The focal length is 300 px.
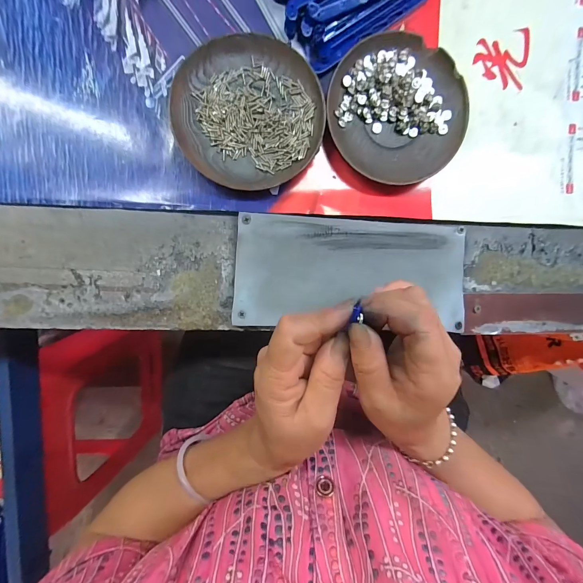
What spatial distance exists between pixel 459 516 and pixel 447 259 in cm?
19.1

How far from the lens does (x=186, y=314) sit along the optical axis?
256mm

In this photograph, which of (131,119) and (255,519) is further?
(131,119)

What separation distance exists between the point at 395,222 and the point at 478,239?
0.257ft

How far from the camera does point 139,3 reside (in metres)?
0.237

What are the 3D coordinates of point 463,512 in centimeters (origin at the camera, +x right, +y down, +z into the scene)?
(11.9, 15.3, 20.9)

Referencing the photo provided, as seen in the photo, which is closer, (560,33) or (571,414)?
(560,33)

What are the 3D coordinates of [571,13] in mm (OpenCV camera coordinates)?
(244, -243, 263)

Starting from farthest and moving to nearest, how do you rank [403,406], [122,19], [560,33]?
1. [560,33]
2. [122,19]
3. [403,406]

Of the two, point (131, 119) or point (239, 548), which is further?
point (131, 119)

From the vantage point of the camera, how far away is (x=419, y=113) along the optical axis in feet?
0.816

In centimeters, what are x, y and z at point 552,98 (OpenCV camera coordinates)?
(23.1, -17.1, 26.7)

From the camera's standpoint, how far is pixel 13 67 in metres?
0.232

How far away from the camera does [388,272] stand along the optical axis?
0.851 feet

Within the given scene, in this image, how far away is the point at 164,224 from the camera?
0.819ft

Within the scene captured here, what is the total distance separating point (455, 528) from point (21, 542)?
48.7 cm

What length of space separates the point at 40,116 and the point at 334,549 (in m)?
0.384

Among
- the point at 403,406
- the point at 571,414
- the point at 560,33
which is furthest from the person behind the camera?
the point at 571,414

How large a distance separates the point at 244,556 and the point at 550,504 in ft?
4.838

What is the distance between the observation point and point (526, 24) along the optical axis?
26.0 centimetres

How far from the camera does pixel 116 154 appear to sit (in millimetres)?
242

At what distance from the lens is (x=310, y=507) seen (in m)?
0.222

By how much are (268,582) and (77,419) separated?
0.957 meters
